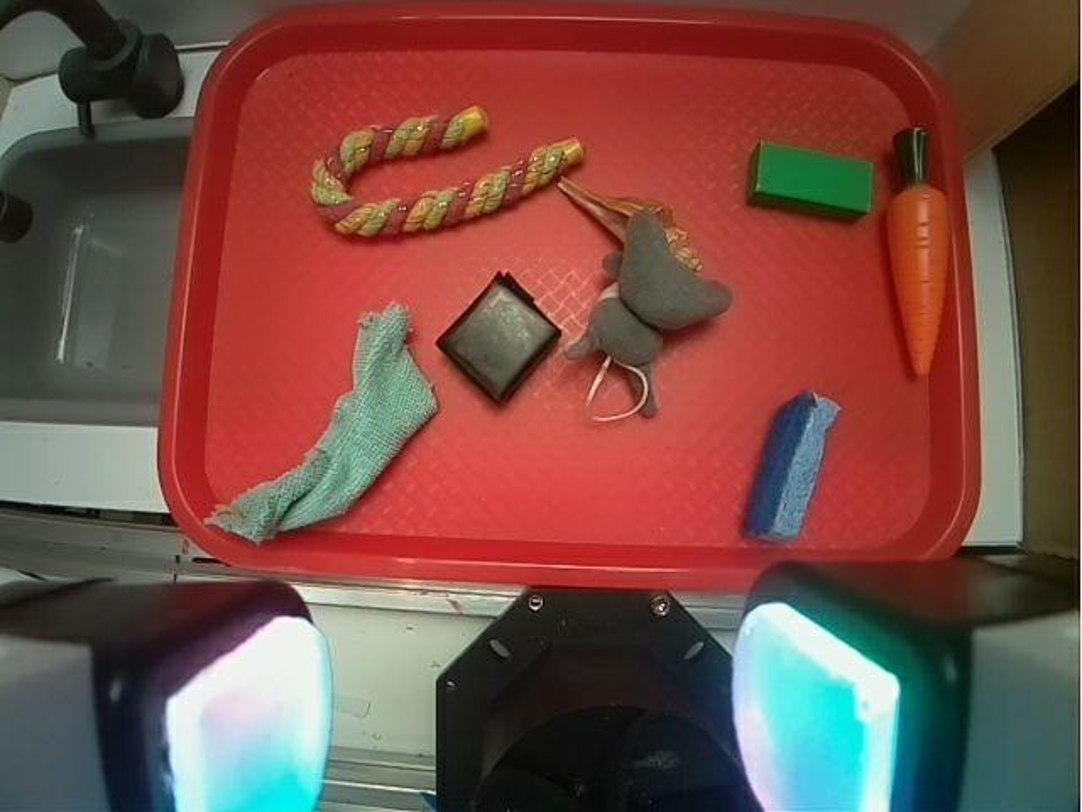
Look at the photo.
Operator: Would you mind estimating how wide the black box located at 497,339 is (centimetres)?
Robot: 4.7 centimetres
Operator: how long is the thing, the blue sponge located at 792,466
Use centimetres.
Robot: 7.3 centimetres
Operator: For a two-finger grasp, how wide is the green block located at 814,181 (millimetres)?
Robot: 34 millimetres
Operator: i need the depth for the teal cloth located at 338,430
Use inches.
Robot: 10.6 inches
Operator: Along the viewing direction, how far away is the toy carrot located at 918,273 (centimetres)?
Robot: 26.8 centimetres
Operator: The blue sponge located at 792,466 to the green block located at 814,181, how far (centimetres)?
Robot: 15.0 centimetres
